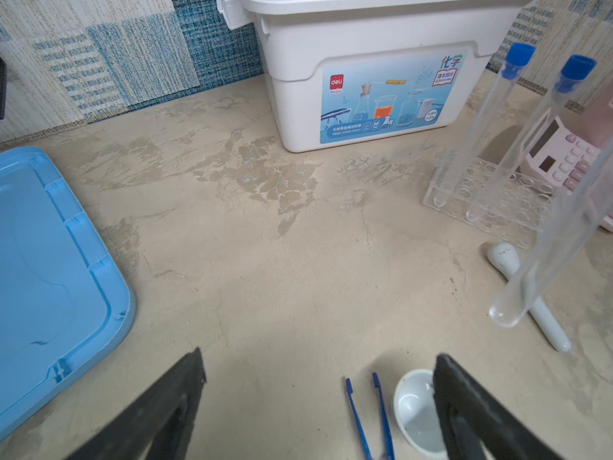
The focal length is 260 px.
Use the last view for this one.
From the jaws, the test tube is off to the right as seen in the photo.
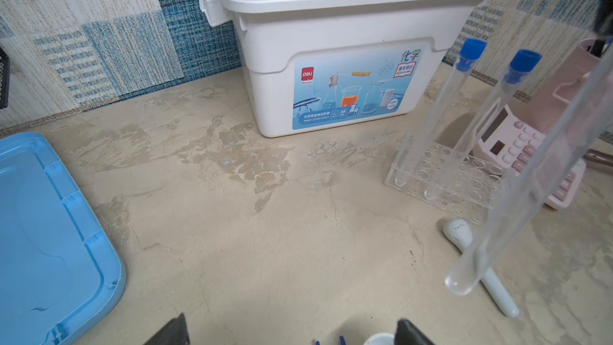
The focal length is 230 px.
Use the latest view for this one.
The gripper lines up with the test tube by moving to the right.
